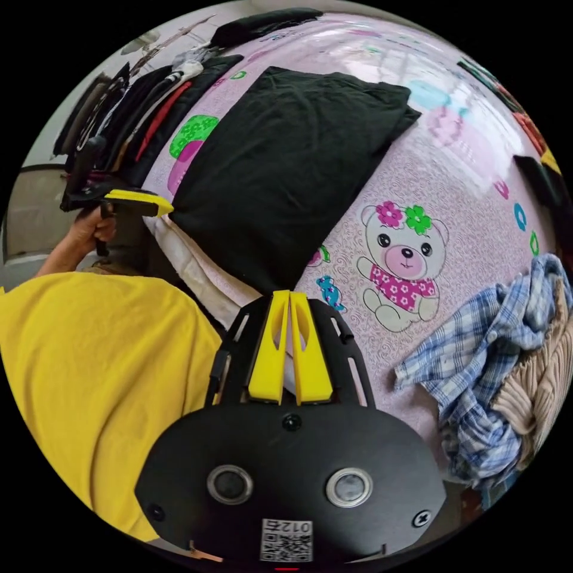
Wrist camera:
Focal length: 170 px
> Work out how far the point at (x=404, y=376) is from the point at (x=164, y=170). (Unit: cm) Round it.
57 centimeters.
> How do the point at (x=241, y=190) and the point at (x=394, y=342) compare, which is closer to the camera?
The point at (x=394, y=342).
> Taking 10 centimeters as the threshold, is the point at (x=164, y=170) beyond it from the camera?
Yes.
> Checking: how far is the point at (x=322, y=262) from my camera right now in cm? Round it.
19 centimeters.
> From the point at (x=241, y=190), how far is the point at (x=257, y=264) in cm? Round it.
11 centimeters.
